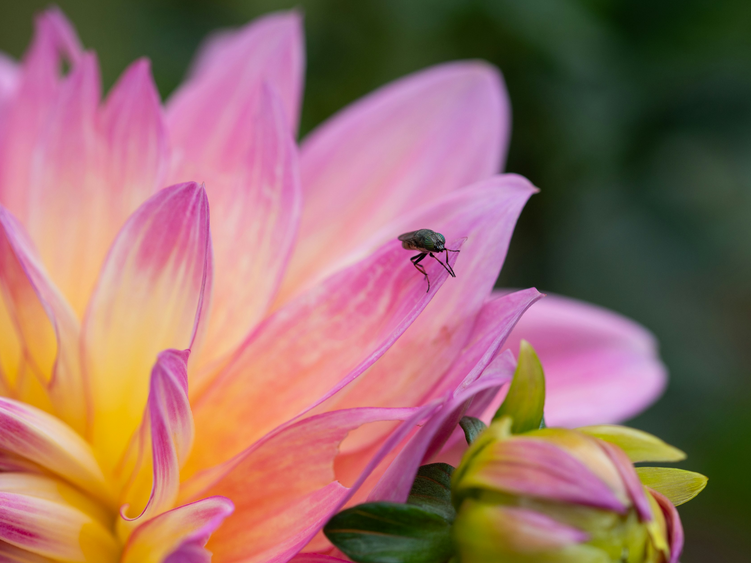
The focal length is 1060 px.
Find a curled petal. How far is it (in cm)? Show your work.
Position in the image: (143, 309)
Edge pixels: (99, 459), (187, 183)
Size in the image = sqrt((187 - 99)**2 + (459 - 183)**2) = 290 px
Physical size ~ 3.3 cm
Distance from the camera = focal length * physical size / size in the image = 1060 * 3.3 / 290 = 12.1 cm
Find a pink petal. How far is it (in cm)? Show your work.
Position in the image: (249, 231)
Edge pixels: (200, 388), (275, 94)
Size in the image = sqrt((275 - 200)**2 + (388 - 94)**2) = 303 px
Physical size ~ 3.6 cm
Distance from the camera = focal length * physical size / size in the image = 1060 * 3.6 / 303 = 12.6 cm
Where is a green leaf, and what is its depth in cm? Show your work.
Position in the image: (636, 443)
Edge pixels: (577, 428), (684, 458)
Size in the image = sqrt((684 - 577)**2 + (458 - 428)**2) = 111 px
Physical size ~ 1.2 cm
Distance from the camera = focal length * physical size / size in the image = 1060 * 1.2 / 111 = 11.5 cm
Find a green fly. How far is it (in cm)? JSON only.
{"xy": [426, 249], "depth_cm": 11.5}
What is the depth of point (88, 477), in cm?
11.8
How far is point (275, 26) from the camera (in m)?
0.15
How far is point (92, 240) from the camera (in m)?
0.13
